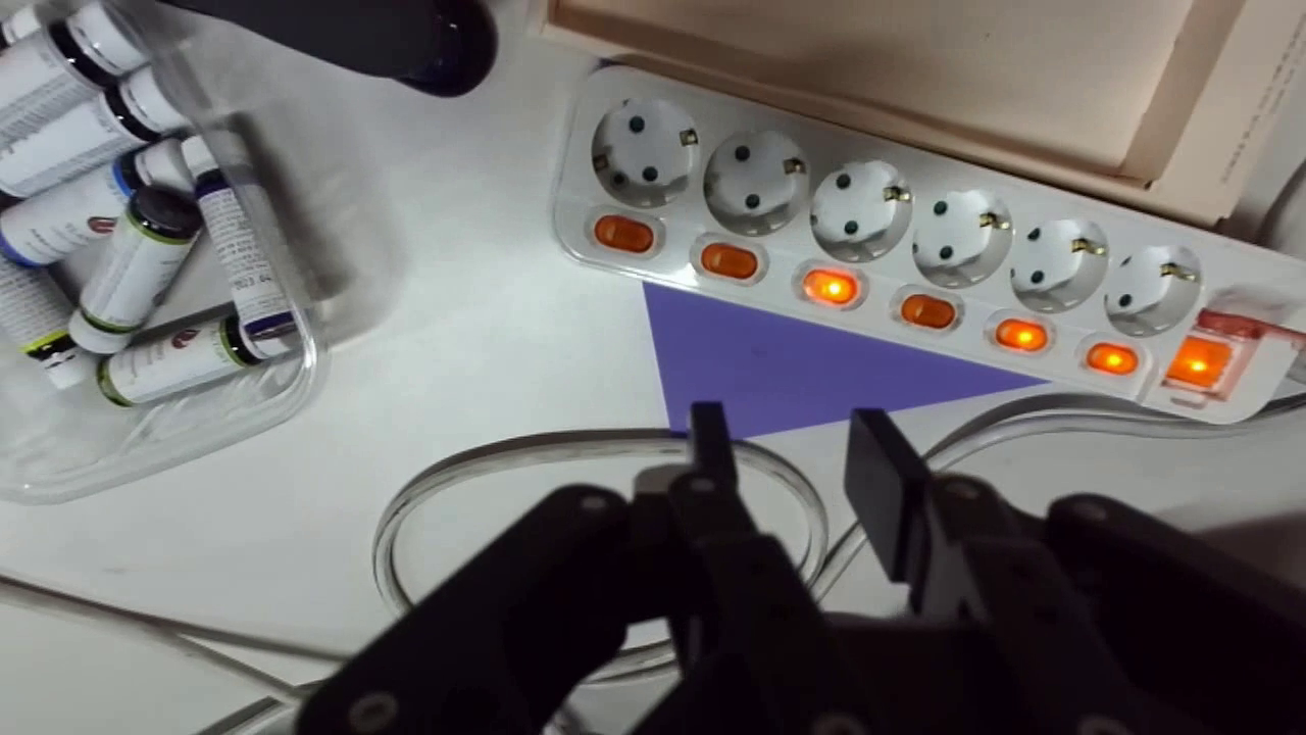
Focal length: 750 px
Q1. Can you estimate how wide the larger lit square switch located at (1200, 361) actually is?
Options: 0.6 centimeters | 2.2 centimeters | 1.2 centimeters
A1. 2.2 centimeters

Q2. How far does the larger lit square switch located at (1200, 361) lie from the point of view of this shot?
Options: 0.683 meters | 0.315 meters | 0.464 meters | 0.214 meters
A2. 0.315 meters

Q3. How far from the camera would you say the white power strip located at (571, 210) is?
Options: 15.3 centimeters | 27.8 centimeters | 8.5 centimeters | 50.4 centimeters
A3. 27.8 centimeters

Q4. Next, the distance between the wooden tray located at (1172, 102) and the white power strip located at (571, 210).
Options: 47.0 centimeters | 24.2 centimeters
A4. 24.2 centimeters

